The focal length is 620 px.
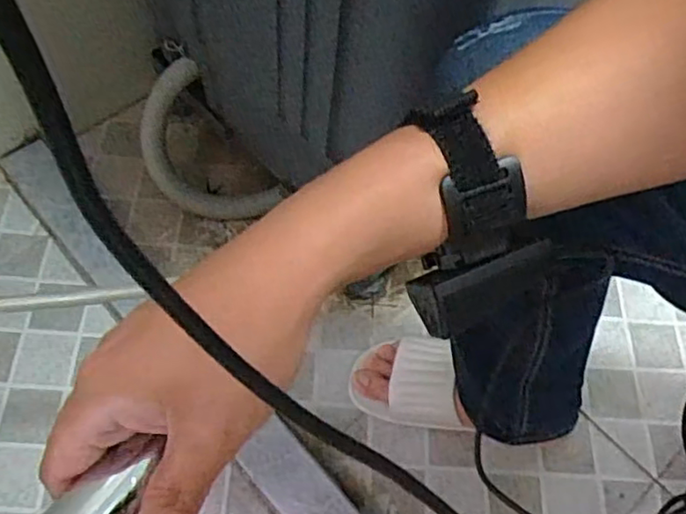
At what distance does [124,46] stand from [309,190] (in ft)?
2.42

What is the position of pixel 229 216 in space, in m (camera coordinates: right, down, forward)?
(-0.165, -0.058, 0.904)

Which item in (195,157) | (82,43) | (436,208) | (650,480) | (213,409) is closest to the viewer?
(213,409)

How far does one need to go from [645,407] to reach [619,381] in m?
0.04

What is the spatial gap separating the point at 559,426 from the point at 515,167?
1.739ft

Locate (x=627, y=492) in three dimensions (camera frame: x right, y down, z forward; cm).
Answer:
(35.1, 29.0, 76.5)

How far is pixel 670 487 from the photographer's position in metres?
0.77

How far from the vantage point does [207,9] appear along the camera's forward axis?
0.65m

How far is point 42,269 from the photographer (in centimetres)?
85.2

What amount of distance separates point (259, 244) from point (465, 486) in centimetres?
61.2

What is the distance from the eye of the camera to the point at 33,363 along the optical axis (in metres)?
0.80

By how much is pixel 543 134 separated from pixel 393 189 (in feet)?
0.23

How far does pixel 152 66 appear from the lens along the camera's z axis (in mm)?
916

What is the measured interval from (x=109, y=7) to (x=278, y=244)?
716 millimetres

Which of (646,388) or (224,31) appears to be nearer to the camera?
(224,31)

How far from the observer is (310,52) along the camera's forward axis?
0.58 metres

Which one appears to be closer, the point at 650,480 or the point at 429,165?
the point at 429,165

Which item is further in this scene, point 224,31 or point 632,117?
point 224,31

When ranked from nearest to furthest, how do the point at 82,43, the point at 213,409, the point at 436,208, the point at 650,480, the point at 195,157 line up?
the point at 213,409 → the point at 436,208 → the point at 650,480 → the point at 82,43 → the point at 195,157

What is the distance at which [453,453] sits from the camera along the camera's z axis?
30.45 inches

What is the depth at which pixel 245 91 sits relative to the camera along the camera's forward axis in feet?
2.31

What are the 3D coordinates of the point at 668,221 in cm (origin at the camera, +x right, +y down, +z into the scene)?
(17.9, -2.0, 34.0)

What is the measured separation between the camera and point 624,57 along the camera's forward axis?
259mm
